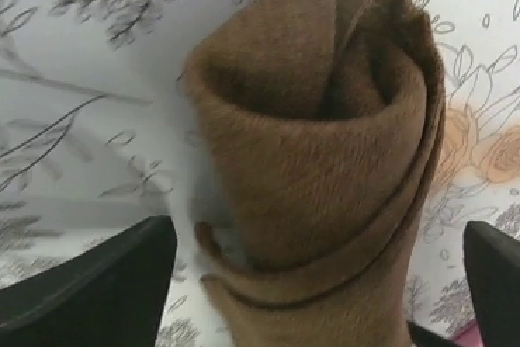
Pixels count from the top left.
The separation between the fingertips and the brown napkin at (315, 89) measures 5 centimetres.
